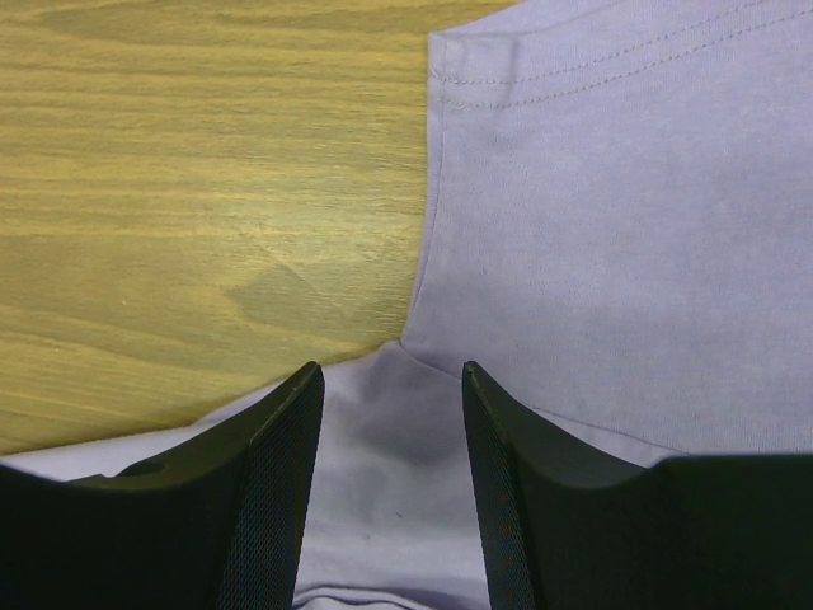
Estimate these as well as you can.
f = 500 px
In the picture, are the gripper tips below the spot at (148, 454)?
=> no
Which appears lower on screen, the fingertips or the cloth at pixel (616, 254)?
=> the fingertips
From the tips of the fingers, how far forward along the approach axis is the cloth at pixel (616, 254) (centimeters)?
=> 3.3
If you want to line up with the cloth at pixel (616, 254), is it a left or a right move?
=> right
